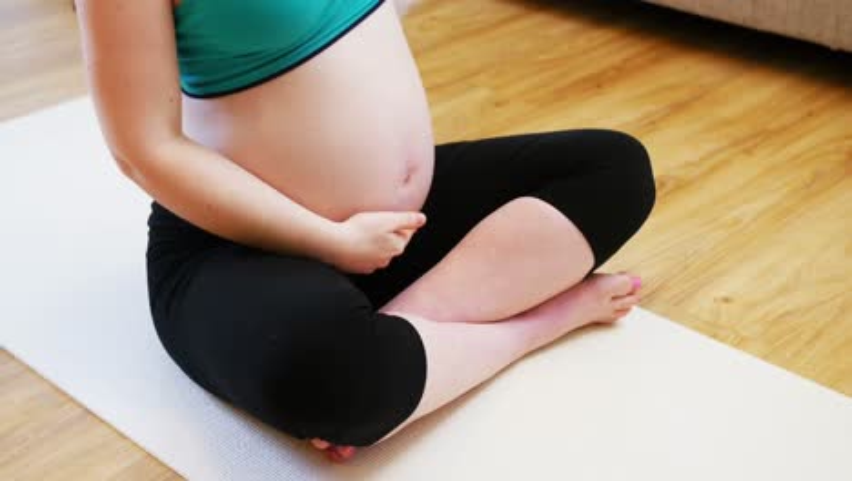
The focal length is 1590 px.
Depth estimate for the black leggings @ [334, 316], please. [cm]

Approximately 175.9 cm.

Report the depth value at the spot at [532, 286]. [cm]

Approximately 197.3 cm.

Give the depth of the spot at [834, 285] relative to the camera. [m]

Approximately 2.122 m.

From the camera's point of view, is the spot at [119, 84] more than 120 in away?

Nope.

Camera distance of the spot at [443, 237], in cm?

Approximately 205.0 cm.

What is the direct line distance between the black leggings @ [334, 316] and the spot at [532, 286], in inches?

Approximately 12.5 in.

